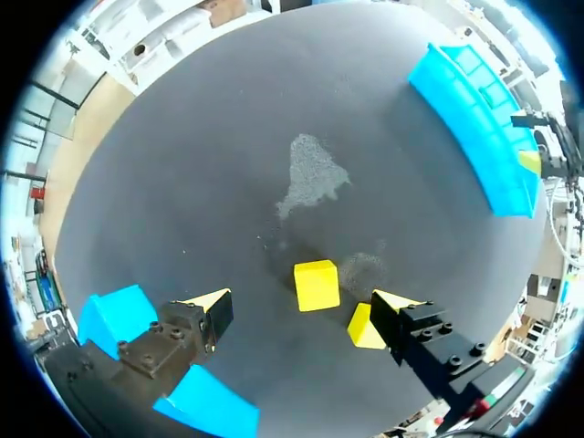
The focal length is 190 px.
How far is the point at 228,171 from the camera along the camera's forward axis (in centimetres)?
15.4

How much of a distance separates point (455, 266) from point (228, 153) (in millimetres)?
266

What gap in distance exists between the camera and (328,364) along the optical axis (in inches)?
6.18

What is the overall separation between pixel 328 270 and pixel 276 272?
4.9 cm

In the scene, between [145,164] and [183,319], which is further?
[145,164]

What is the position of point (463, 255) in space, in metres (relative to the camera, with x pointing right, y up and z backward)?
(0.191, -0.039, -0.164)

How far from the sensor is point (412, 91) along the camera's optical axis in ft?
0.538

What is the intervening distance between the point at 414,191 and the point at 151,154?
27.2cm

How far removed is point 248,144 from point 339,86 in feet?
0.372

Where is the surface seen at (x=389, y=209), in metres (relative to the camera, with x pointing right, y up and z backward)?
(0.079, 0.012, -0.160)

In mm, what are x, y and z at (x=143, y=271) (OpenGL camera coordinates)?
(-168, -52, -150)

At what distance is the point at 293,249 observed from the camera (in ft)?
0.510

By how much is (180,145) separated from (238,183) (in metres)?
0.080

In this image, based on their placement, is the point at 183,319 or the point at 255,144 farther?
the point at 255,144

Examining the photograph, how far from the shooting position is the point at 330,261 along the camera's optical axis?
6.17 inches

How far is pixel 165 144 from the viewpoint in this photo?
15.1 cm

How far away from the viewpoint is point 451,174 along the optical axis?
164 mm

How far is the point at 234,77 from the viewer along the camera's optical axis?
15.5 centimetres

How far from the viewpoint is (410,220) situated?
0.526 feet

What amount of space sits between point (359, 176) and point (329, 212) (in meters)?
0.041
